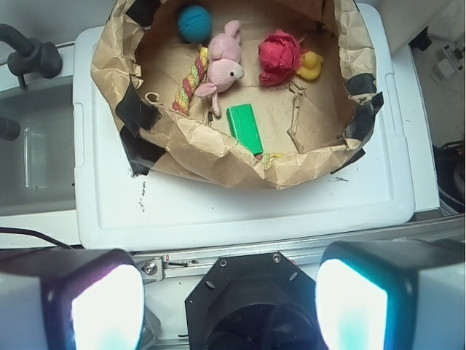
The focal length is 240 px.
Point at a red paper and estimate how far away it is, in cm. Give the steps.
Position in the image: (279, 57)
Edge pixels: (259, 57), (301, 57)
Span in pixels = 301 - 259 = 42 px
Actual span ≈ 4.8 cm
Depth = focal length × actual span / span in pixels = 240 × 4.8 / 42 = 27.4 cm
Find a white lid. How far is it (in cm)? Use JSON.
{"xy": [240, 207], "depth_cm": 28.6}
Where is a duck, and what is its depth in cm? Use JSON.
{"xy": [312, 67], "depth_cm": 27.9}
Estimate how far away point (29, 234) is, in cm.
28.5
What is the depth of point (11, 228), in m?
0.287
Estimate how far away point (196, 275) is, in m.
0.279
